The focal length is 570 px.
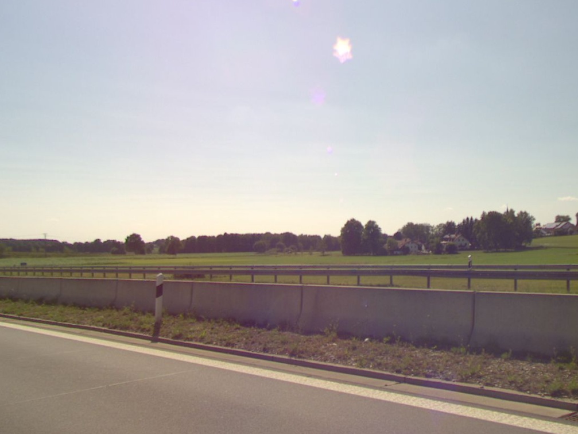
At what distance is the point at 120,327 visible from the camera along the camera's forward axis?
41.4 feet

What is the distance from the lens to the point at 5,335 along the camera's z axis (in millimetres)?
12568

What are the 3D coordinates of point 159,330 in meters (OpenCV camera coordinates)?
(-2.56, 2.22, 11.68)

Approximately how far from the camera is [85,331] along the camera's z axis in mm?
13068

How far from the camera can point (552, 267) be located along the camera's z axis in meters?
19.2

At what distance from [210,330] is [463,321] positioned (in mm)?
5128

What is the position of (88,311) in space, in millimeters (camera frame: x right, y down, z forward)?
(-5158, 2415, 15445)

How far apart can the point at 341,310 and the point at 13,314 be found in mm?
11673

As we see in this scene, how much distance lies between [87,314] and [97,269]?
3253cm

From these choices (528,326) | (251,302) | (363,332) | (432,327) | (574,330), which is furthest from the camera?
(251,302)

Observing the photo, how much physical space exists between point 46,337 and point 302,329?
216 inches

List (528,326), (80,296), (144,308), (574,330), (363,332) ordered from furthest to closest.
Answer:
1. (80,296)
2. (144,308)
3. (363,332)
4. (528,326)
5. (574,330)

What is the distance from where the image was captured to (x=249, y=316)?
11282 mm

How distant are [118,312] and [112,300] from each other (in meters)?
1.04

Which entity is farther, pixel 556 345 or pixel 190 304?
pixel 190 304

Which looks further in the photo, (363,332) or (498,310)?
(363,332)

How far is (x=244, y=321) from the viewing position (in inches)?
439

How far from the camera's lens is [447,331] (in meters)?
7.98

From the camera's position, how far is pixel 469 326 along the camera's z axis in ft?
25.5

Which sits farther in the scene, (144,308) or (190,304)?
(144,308)

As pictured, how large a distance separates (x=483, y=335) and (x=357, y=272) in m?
18.5

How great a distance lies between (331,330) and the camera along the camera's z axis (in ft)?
30.7

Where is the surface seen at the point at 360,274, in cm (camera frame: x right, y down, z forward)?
(332, 255, 2602)
